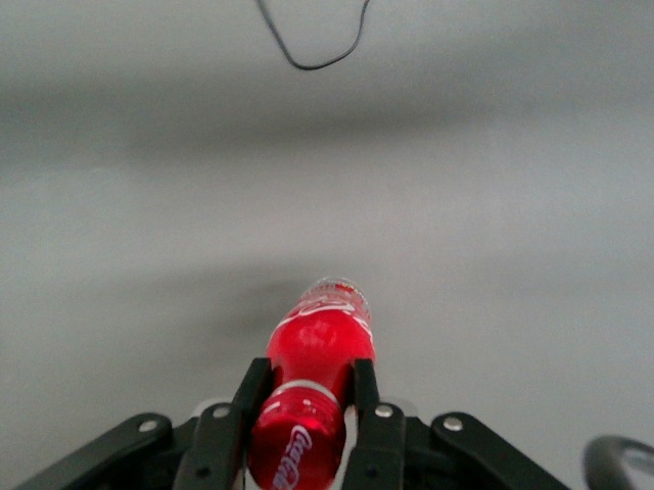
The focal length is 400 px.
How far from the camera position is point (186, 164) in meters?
0.459

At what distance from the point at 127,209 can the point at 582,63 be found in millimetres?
558

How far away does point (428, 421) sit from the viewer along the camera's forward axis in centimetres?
51.6

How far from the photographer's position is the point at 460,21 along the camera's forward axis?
0.439 metres

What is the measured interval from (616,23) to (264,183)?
0.440 meters

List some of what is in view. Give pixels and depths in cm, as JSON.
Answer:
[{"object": "bottle", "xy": [318, 383], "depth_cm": 13.1}]

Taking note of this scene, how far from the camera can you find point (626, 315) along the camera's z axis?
0.499m

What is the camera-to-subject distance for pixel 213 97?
448 mm

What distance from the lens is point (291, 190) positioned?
46.5 cm

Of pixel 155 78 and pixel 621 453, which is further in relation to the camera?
pixel 621 453

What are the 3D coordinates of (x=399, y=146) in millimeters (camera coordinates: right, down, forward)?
(79, -116, 460)

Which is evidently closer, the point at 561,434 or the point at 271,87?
the point at 271,87

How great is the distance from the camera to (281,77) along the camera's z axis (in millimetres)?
445

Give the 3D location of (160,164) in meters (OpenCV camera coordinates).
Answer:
(-0.199, -0.095, 0.458)

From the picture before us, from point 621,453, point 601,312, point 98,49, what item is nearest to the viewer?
point 98,49

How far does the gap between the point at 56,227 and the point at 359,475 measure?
1.703ft

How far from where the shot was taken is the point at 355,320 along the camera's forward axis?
0.572ft

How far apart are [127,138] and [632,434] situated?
0.749 meters
